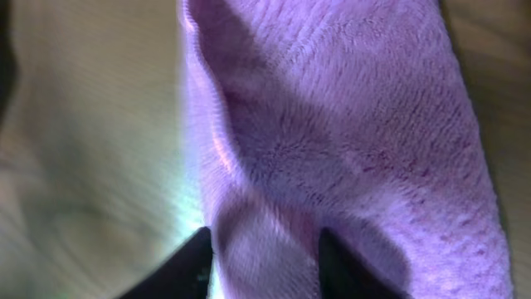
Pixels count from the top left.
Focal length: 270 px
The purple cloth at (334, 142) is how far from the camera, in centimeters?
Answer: 14
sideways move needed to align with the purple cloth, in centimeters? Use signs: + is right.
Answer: +4
